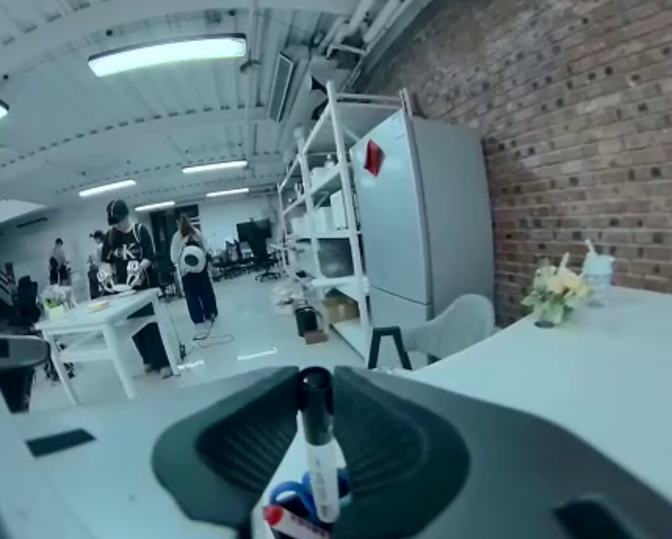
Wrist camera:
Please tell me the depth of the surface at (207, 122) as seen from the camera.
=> Somewhere near 261.0 cm.
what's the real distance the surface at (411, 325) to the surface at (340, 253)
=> It comes to 123.5 cm.
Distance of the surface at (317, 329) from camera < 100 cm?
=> Nope.
